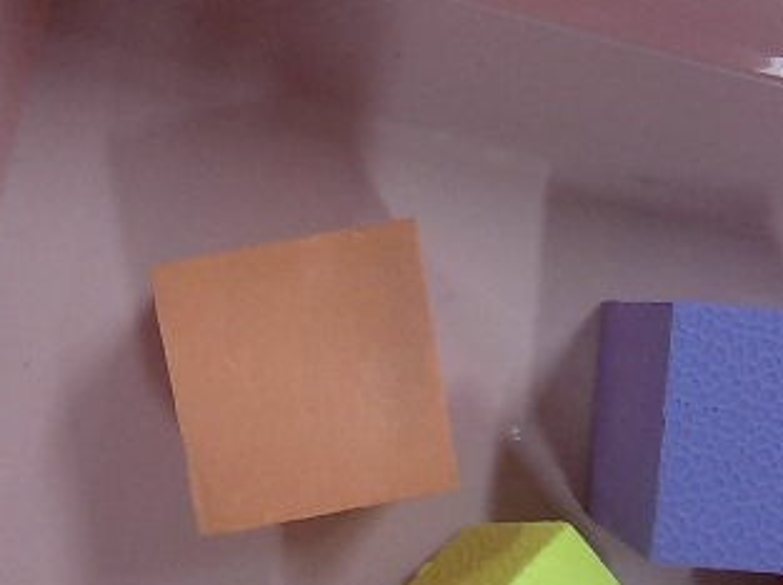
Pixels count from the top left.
Operator: Nudge the purple block located at [756, 433] a little leftward in the picture: are the orange block located at [298, 343] and the purple block located at [756, 433] then closer together or further apart?
a: closer together
b: further apart
Robot: a
Operator: Would shifting the orange block located at [298, 343] a little to the left in the picture bring it closer to the purple block located at [756, 433] there?
a: no
b: yes
Robot: a
Operator: If this photo were rotated 180 degrees, which would then sit nearer the top edge, the purple block located at [756, 433] or the orange block located at [298, 343]?
a: the purple block
b: the orange block
Robot: a
